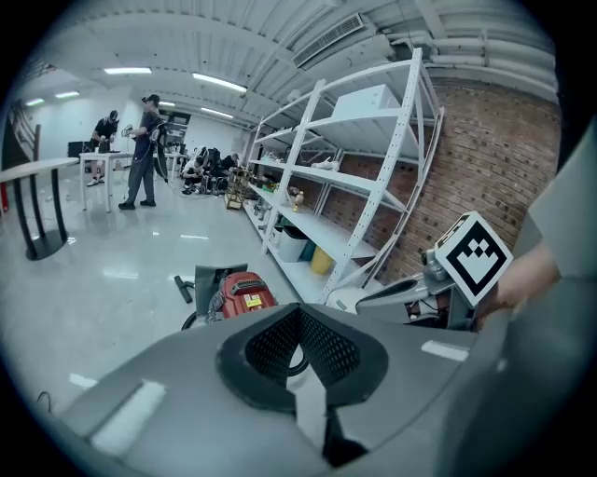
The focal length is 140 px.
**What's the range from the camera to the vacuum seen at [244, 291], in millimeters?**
Around 523 millimeters.

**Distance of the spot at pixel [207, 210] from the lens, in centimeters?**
Around 220 centimeters.

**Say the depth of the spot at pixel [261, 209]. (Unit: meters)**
Around 2.28 meters.

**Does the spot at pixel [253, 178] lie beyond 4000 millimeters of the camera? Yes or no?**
No.

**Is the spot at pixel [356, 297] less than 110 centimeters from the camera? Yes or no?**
Yes.

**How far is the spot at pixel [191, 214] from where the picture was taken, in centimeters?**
Around 185 centimeters.

